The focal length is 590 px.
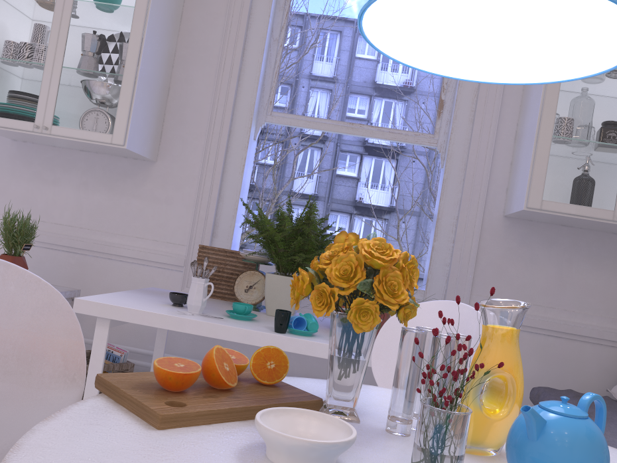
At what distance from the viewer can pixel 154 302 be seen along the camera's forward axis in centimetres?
227

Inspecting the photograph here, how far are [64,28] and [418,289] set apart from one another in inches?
83.0

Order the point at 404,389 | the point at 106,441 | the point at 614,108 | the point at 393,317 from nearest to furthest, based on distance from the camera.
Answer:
the point at 106,441
the point at 404,389
the point at 393,317
the point at 614,108

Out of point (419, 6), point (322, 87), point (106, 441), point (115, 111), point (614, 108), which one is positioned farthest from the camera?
point (322, 87)

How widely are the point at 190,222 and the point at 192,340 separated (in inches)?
24.1

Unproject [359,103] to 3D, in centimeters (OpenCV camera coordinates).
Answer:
(28, -68, 315)

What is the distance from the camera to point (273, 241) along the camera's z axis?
242cm

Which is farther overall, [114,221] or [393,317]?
[114,221]

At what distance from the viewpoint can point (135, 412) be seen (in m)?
0.91

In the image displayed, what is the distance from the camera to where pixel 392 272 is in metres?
1.01

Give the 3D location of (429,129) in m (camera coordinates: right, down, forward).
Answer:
(0.64, -0.54, 3.11)

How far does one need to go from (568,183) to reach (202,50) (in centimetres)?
192

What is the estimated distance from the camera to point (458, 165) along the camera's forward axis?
297 centimetres

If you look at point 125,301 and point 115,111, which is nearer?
point 125,301

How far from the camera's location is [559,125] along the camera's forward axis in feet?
8.24

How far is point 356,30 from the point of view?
3.17 m

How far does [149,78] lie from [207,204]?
681mm

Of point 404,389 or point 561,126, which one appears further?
point 561,126

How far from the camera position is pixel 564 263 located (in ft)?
9.40

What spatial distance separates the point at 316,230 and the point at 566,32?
1.27 metres

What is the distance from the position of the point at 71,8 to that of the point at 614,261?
2.84m

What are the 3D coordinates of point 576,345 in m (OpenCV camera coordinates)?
(1.30, 0.55, 2.84)

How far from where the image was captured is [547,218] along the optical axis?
2.69 meters
